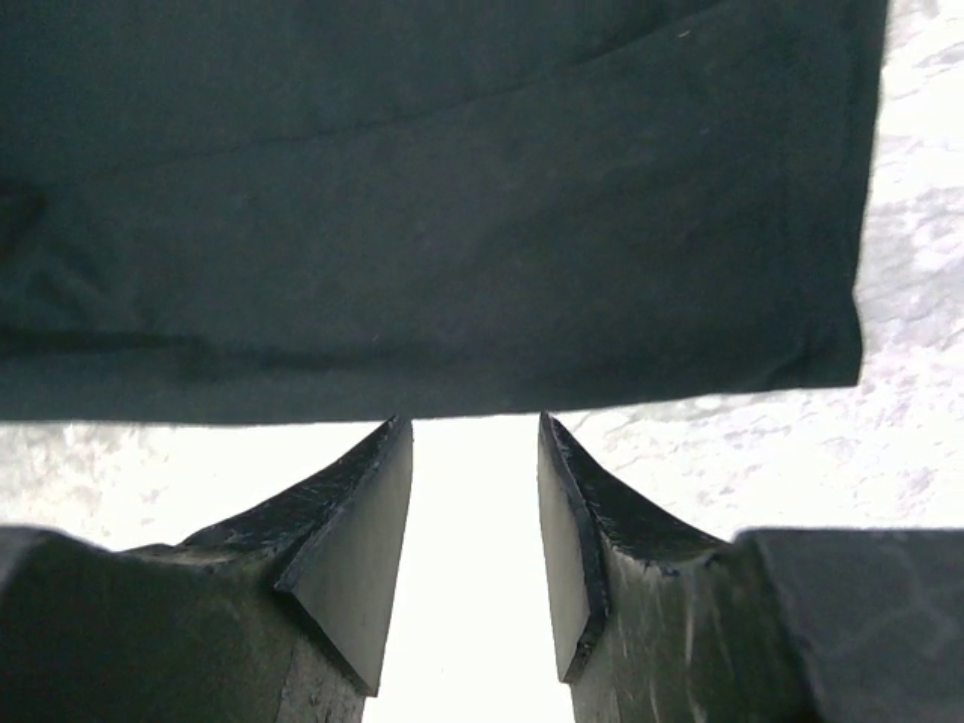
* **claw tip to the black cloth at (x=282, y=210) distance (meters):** 0.13
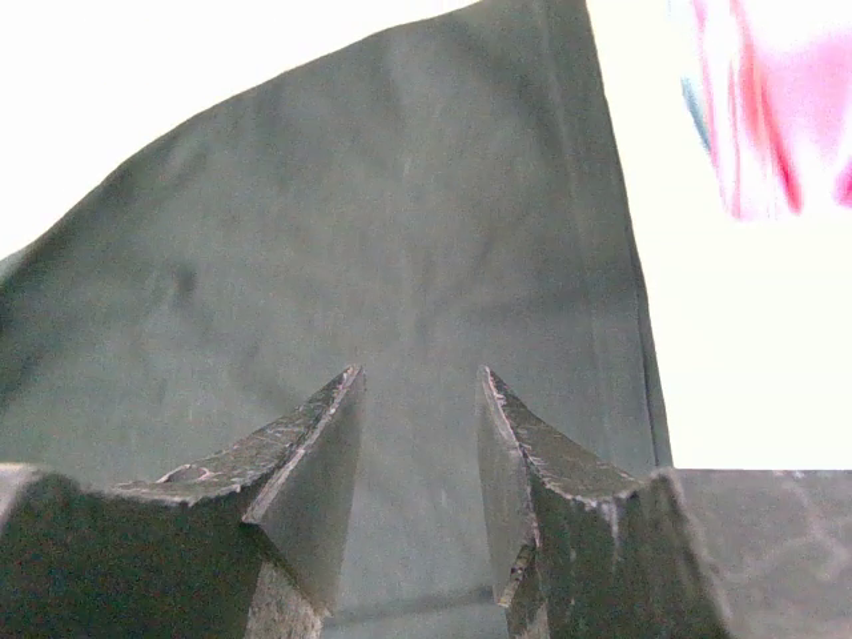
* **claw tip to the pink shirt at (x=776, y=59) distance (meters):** 0.11
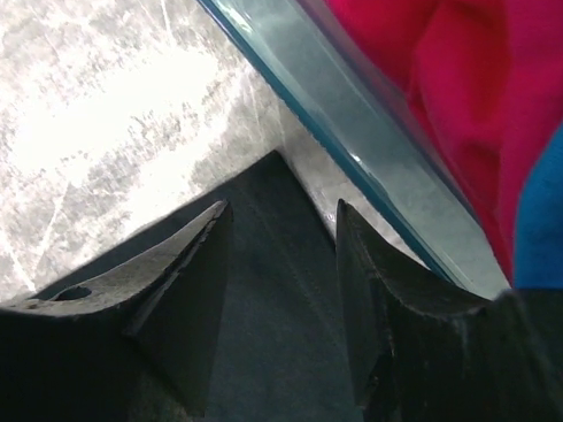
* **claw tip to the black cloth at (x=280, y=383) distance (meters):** 0.10
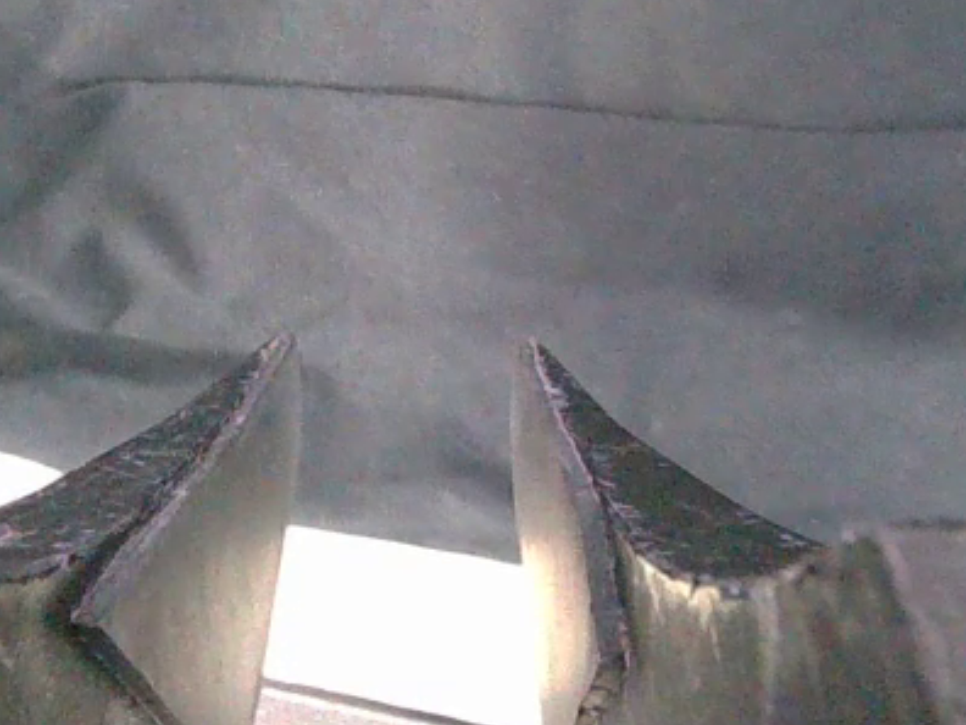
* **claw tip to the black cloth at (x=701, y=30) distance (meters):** 0.09
